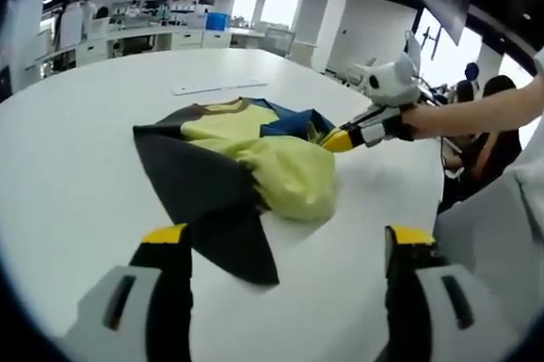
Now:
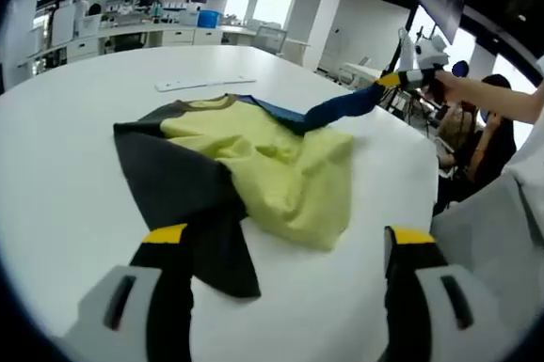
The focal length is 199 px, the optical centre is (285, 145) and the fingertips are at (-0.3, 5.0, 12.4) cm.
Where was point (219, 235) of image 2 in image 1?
[242, 228]
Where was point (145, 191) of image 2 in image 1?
[169, 190]
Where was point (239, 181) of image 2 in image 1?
[259, 178]
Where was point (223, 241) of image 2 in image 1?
[246, 233]
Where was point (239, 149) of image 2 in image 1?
[258, 149]
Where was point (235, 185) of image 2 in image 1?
[256, 183]
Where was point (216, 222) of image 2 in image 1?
[239, 216]
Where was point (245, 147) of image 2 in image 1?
[263, 147]
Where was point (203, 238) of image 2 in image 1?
[226, 231]
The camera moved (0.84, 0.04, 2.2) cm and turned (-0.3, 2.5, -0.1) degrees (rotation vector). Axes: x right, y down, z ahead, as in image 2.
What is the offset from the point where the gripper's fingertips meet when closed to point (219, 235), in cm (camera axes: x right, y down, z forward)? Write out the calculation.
In image 1: (242, 228)
Lens distortion: too large to triangulate
Estimated depth ≈ 16.9 cm
Right of the camera ≈ -6.3 cm
Down from the camera ≈ 8.6 cm
From the fingertips = (right, down, depth) - fingertips = (-6.3, 8.6, 16.9) - (-0.3, 5.0, 12.4) = (-6.0, 3.6, 4.5) cm
If I closed now, would that point be between the fingertips? no
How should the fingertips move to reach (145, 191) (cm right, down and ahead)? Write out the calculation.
In image 1: (169, 190)
Lens distortion: too large to triangulate
Estimated depth ≈ 18.0 cm
Right of the camera ≈ -16.0 cm
Down from the camera ≈ 5.2 cm
From the fingertips = (right, down, depth) - fingertips = (-16.0, 5.2, 18.0) - (-0.3, 5.0, 12.4) = (-15.7, 0.2, 5.6) cm
If I closed now, would that point be between the fingertips? no
